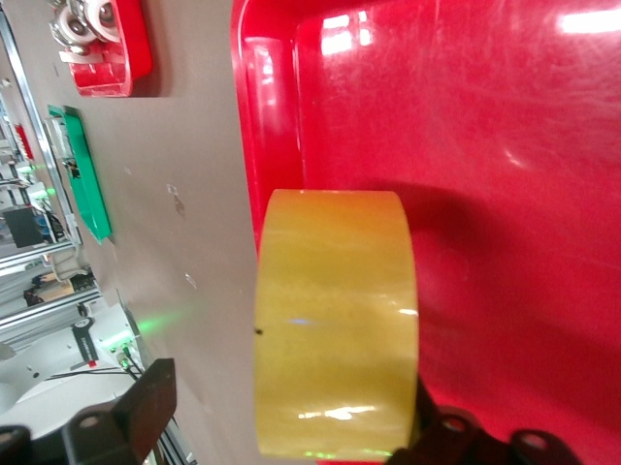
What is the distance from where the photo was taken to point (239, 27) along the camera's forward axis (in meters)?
0.198

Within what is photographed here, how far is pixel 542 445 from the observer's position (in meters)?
0.094

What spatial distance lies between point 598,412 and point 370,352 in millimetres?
102

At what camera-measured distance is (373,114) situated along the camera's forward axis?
0.184 meters

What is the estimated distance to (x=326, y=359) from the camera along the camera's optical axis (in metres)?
0.114

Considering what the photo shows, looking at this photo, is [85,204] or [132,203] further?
[85,204]

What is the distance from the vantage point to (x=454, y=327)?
18.5cm

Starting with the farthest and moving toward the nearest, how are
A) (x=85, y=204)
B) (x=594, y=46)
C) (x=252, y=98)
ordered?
(x=85, y=204) > (x=252, y=98) > (x=594, y=46)

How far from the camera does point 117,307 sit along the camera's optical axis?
3.728 ft

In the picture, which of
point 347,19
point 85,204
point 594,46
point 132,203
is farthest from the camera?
point 85,204

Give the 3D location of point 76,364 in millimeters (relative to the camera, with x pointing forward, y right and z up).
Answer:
(1034, -659, -364)

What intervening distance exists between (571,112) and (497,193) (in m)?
0.038

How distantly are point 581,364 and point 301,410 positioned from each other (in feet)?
0.360

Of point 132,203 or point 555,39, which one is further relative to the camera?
point 132,203

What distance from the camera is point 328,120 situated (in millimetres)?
210

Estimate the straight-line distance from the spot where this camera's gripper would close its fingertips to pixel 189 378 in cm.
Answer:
64.2

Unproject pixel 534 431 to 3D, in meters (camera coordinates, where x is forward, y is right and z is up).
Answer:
(0.099, 0.059, -0.053)

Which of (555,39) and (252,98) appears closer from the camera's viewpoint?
(555,39)

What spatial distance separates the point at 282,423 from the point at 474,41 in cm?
14.9

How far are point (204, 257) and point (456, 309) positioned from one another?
0.333 m

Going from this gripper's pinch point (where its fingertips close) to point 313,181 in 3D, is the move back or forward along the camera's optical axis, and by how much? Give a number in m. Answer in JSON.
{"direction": "forward", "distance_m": 0.073}

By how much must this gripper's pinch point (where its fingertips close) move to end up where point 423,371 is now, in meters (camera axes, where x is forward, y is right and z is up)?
(0.047, 0.073, -0.018)

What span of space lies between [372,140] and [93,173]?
872mm

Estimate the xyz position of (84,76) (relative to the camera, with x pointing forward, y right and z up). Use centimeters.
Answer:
(58.3, -35.8, 24.8)

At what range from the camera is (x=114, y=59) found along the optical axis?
1.621 ft

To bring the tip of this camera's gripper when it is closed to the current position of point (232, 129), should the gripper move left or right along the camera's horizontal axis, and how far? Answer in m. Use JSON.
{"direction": "left", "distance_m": 0.054}

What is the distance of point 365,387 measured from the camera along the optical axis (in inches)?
4.48
